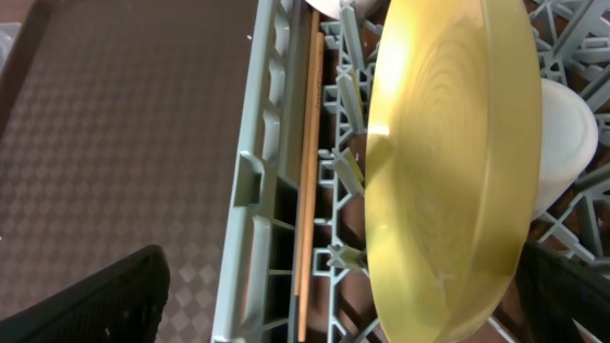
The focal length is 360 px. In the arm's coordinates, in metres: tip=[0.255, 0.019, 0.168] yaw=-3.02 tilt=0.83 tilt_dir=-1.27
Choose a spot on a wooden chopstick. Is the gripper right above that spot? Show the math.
Wooden chopstick: pixel (308, 224)
Going straight down, the gripper lands at: (381, 283)
Offset right in the image: about -0.050 m
Offset up in the image: about 0.040 m
Image right, in the arm's axes = (cos(yaw), sin(yaw)) = (cos(-3.02), sin(-3.02)) = (-0.993, -0.121)
Image up, in the arm's axes = (-sin(yaw), cos(yaw)) = (0.121, -0.993)
Move = offset right * image right + offset up * image up = -0.050 * (-0.993, -0.121) + 0.040 * (0.121, -0.993) = (0.054, -0.034) m
Target = tip + move = (0.255, 0.019) + (0.054, -0.034) = (0.309, -0.015) m
Distance to move = sqrt(0.054^2 + (-0.034)^2) = 0.064 m
Lined up (within 0.02 m)? 0.064 >= 0.02, so no
